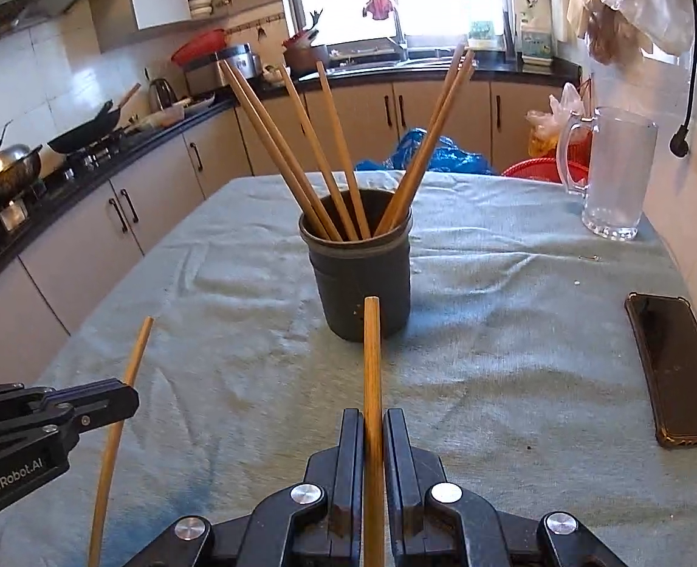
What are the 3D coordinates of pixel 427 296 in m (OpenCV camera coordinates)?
(0.072, 0.012, 0.337)

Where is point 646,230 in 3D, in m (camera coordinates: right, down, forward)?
(0.389, -0.083, 0.375)

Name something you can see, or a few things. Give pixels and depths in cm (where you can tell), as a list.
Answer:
- black phone (677,368): 21.1 cm
- dark perforated utensil holder (358,283): 26.5 cm
- glass mug (614,173)

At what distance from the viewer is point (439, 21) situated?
59.66 inches

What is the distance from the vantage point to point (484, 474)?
19.9 centimetres

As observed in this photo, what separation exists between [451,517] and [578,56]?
1.499 metres

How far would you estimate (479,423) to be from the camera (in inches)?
9.01

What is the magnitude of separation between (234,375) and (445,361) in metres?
0.174

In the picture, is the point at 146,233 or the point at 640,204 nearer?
the point at 640,204

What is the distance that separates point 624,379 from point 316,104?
148.9 cm

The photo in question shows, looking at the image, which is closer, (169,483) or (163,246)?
(169,483)

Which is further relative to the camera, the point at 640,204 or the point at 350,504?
the point at 640,204

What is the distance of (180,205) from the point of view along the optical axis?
4.292 feet

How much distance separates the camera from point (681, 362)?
0.213 metres

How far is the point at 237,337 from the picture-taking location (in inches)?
13.13

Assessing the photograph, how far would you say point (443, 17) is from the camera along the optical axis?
1496mm

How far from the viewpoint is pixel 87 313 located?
3.075ft

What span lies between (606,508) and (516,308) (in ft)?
0.617
